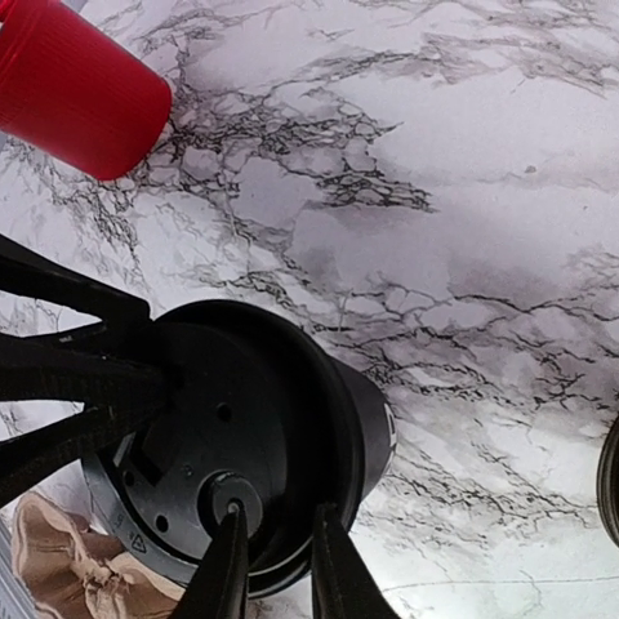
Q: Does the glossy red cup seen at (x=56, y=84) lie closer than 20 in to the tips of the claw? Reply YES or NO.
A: YES
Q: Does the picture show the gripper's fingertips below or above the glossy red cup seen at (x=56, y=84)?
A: below
